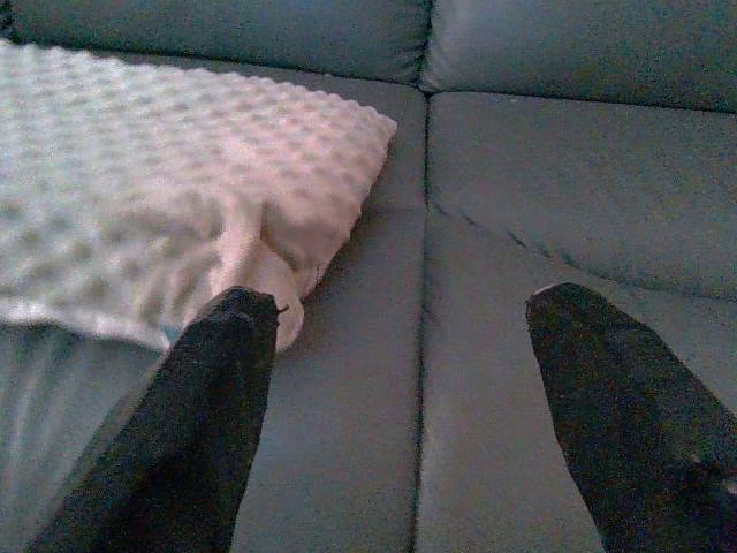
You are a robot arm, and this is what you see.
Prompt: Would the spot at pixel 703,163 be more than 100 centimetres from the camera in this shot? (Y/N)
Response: N

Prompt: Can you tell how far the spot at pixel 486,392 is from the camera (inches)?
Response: The distance from the camera to the spot at pixel 486,392 is 9.6 inches.

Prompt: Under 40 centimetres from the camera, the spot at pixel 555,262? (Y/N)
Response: Y

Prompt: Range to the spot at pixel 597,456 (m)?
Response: Looking through the camera, the spot at pixel 597,456 is about 0.073 metres away.

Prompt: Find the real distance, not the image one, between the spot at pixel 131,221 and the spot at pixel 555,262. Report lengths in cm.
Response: The distance separating the spot at pixel 131,221 and the spot at pixel 555,262 is roughly 26.7 centimetres.

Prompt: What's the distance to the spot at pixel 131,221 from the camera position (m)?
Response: The z-distance from the camera to the spot at pixel 131,221 is 0.228 metres.

